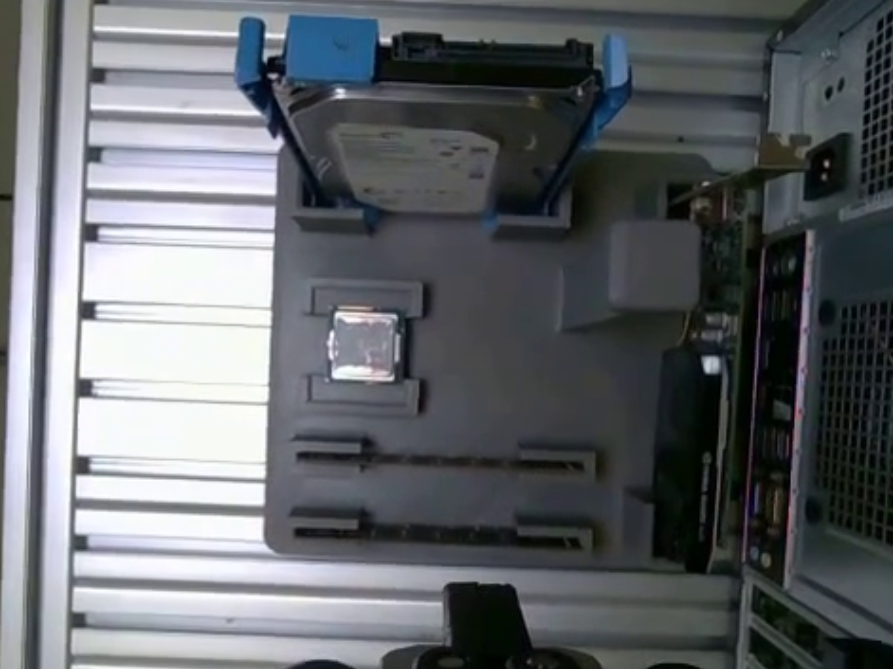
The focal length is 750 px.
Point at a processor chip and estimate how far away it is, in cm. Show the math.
Location: (364, 338)
Opposite edges: (328, 345), (400, 345)
Span in pixels = 400 − 328 = 72 px
Real span ≈ 3.4 cm
Distance from the camera = focal length × real span ÷ span in pixels = 750 × 3.4 ÷ 72 = 35.4 cm
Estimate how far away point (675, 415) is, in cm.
32.3
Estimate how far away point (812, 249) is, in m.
0.319
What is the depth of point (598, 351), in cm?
37.0
